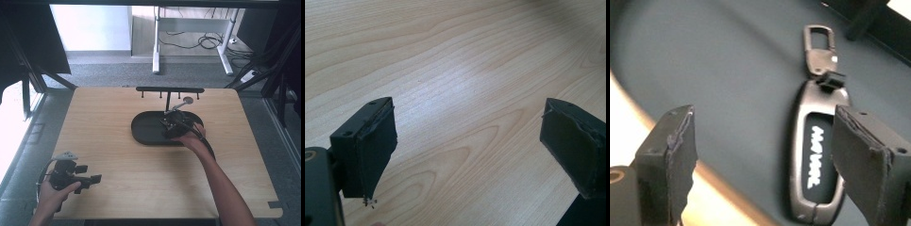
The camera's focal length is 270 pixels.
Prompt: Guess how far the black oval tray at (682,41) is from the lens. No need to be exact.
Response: Approx. 19 centimetres

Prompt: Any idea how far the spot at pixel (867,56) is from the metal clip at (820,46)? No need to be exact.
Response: Approx. 4 centimetres

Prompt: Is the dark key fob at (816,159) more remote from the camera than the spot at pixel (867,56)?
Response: No

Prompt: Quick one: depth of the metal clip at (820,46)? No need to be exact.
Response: Approx. 20 centimetres

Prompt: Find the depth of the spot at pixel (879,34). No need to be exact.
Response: Approx. 20 centimetres

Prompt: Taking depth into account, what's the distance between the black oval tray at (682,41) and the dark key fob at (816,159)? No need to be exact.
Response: Approx. 12 centimetres

